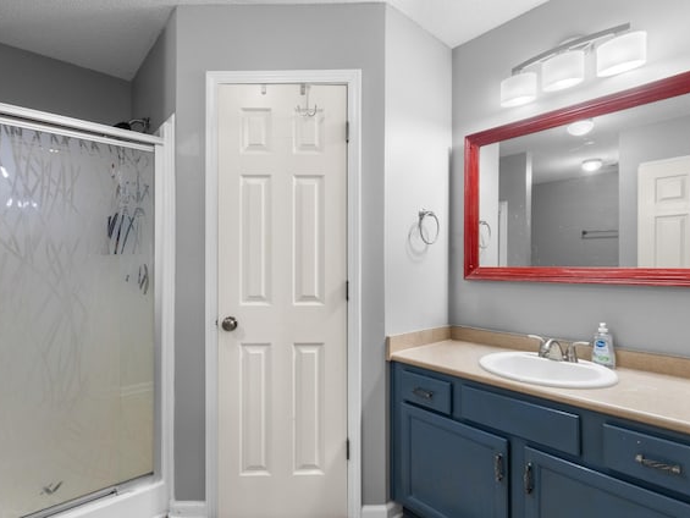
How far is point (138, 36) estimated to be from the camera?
6.85ft

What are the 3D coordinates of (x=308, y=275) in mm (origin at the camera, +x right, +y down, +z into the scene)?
(-176, 79, 1785)

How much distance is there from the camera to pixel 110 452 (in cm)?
177

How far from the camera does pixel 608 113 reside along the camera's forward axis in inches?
64.8

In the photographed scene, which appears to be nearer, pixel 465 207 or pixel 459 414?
pixel 459 414

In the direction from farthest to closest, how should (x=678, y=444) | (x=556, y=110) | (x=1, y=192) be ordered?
1. (x=556, y=110)
2. (x=1, y=192)
3. (x=678, y=444)

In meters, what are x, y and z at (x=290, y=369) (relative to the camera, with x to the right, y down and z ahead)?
(-0.26, 0.52, 1.77)

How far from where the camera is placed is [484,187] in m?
2.04

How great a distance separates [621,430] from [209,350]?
5.20ft

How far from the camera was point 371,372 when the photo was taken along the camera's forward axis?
1795 mm

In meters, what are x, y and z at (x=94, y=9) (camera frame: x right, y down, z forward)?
(-1.26, -1.26, 1.86)

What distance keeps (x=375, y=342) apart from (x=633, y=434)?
0.98 m

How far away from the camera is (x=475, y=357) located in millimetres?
1731

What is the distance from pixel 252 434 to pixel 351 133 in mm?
1497

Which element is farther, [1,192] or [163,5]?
[163,5]

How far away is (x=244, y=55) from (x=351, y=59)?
0.51 m

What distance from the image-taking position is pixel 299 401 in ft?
5.81

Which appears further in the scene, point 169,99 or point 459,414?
point 169,99

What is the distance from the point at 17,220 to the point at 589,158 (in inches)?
98.2

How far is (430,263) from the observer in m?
2.03

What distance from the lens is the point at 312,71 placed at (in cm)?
177

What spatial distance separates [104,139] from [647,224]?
2.42 meters

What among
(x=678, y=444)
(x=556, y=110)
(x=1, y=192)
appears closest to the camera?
(x=678, y=444)
